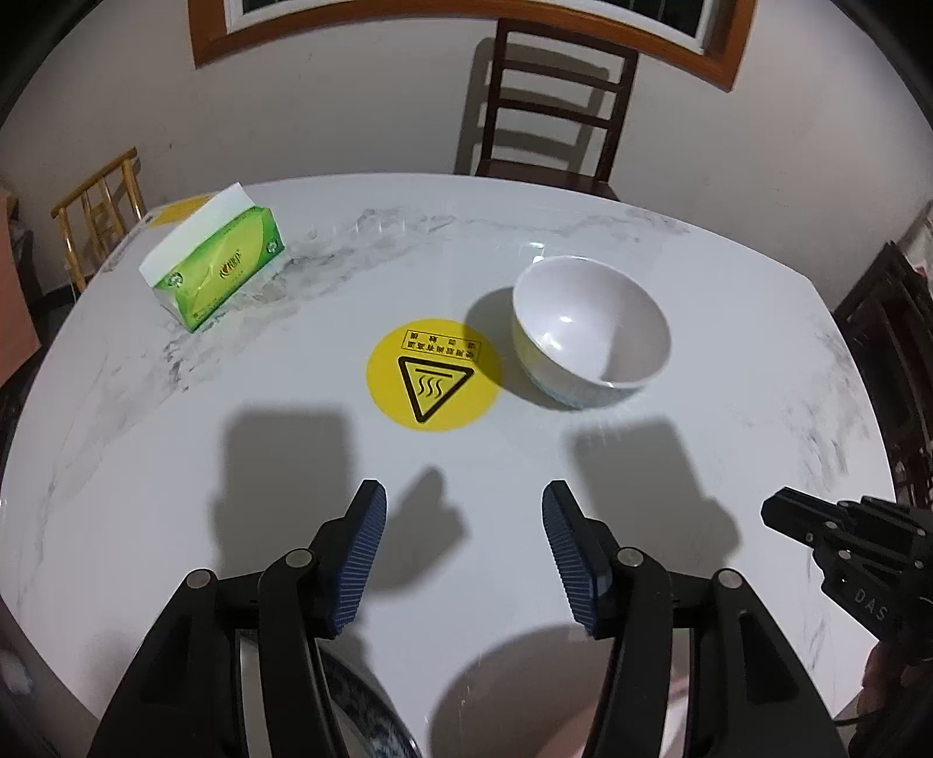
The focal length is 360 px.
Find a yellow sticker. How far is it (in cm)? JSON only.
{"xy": [432, 372], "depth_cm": 25.8}
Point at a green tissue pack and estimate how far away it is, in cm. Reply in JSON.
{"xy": [192, 272], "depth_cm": 23.8}
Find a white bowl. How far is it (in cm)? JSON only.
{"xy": [590, 335], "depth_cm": 28.4}
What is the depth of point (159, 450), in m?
0.207
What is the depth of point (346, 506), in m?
0.205
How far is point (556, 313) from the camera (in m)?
0.273
